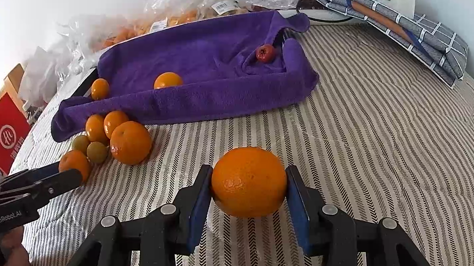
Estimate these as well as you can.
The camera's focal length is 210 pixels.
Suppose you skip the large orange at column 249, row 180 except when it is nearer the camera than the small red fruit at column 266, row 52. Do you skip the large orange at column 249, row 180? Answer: No
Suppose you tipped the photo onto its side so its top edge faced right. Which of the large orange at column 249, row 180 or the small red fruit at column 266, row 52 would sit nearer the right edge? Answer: The small red fruit
